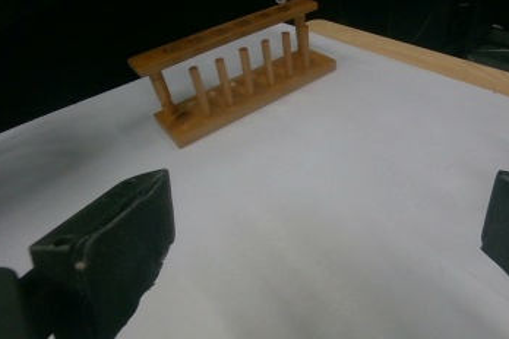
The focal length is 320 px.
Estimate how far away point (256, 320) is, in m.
0.207
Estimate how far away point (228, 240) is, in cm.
25.6
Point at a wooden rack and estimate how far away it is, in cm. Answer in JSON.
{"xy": [221, 104], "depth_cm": 38.0}
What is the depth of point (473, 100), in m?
0.364
